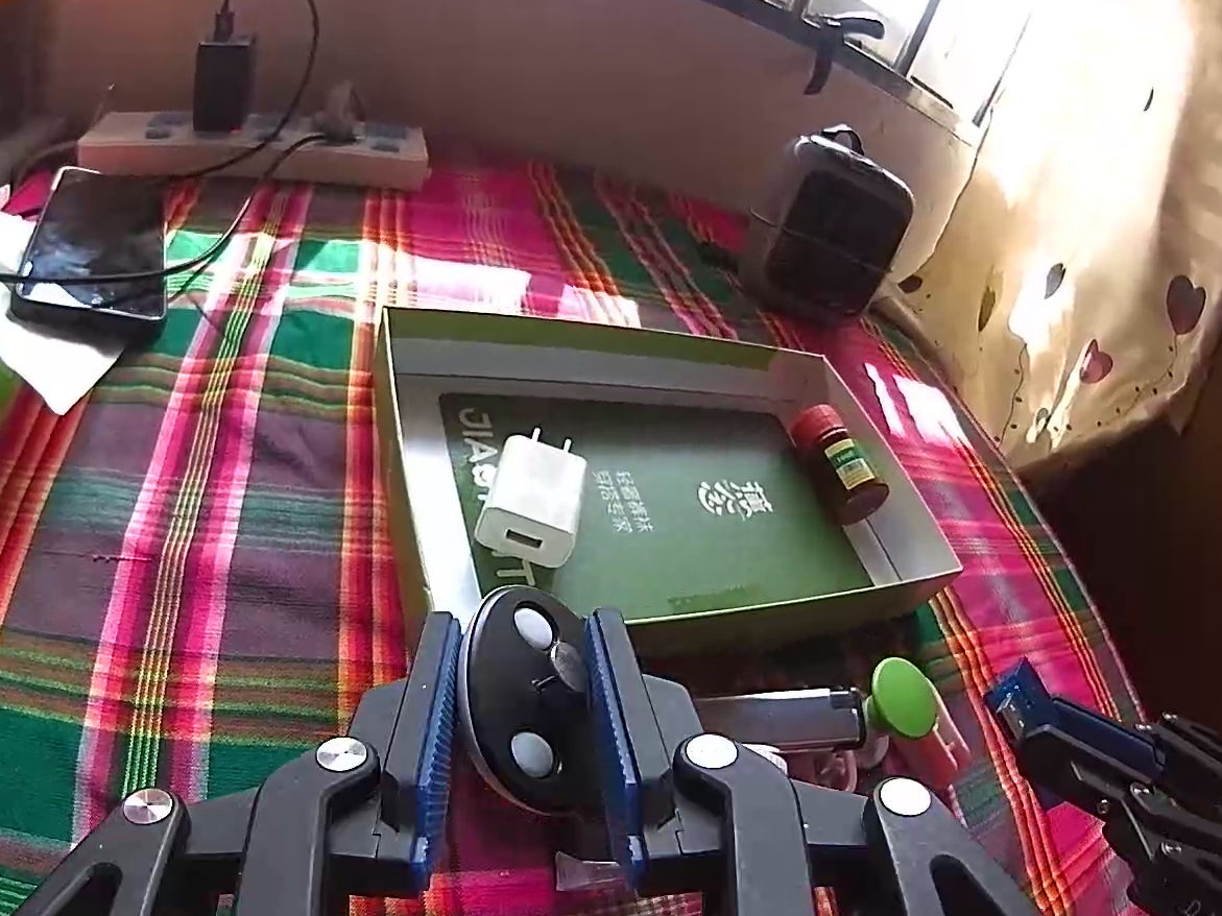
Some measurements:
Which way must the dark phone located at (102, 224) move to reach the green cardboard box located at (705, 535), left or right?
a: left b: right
b
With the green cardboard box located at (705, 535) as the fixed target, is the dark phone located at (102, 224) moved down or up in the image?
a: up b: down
b
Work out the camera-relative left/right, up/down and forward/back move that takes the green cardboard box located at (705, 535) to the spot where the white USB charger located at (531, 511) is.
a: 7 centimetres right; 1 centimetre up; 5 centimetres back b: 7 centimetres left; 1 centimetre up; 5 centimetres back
b
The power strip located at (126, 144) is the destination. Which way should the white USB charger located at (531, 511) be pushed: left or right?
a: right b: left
b
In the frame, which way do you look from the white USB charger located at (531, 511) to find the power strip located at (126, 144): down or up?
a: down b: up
b
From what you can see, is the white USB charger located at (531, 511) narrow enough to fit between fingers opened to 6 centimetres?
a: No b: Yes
b
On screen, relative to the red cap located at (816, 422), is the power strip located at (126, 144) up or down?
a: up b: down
a
